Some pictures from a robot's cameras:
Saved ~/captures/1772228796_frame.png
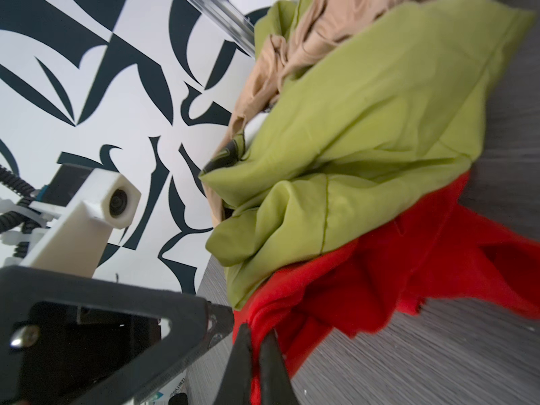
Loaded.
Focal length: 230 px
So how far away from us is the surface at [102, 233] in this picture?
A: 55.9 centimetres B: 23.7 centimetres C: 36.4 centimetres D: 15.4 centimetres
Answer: D
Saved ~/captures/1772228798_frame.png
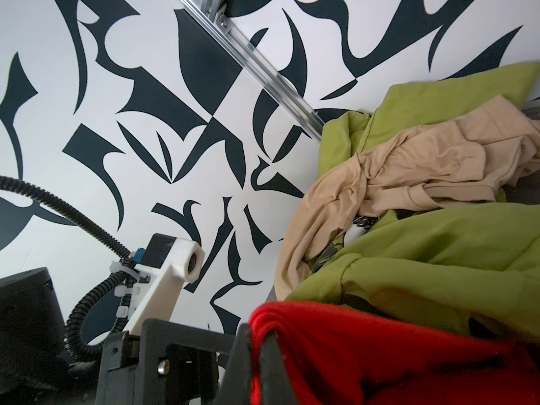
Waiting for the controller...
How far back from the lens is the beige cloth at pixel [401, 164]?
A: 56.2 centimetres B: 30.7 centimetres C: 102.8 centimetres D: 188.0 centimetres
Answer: B
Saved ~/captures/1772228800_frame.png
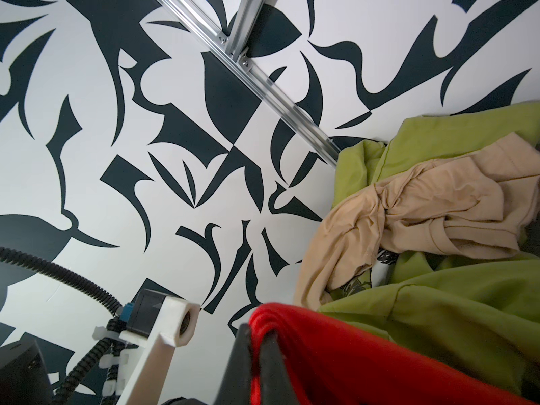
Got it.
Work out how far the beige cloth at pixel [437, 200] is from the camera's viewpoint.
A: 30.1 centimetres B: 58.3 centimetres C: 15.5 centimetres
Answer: A
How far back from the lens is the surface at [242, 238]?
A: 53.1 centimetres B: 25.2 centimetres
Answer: A
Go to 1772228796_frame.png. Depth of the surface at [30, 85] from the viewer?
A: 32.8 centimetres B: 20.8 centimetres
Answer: A
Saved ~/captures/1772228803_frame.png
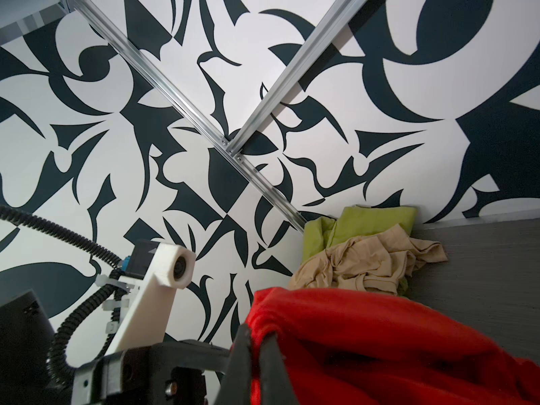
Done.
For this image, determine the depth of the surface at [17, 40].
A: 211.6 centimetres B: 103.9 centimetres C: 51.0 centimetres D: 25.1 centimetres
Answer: C
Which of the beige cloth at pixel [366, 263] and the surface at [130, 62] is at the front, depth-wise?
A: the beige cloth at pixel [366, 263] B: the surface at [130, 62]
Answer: A
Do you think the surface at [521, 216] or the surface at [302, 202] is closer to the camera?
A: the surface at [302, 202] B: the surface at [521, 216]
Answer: B
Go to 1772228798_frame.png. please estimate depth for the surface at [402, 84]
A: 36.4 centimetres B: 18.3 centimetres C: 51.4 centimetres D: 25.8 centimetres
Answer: A
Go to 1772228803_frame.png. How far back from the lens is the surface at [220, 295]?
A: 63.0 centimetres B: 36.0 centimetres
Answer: A
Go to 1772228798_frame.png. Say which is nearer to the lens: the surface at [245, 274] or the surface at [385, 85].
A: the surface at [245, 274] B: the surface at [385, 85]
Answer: B
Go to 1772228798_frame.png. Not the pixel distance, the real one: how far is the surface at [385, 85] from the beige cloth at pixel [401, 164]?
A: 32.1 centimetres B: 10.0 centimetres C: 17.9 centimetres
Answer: C
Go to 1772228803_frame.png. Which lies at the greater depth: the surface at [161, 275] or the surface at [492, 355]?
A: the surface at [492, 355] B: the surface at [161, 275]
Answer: B
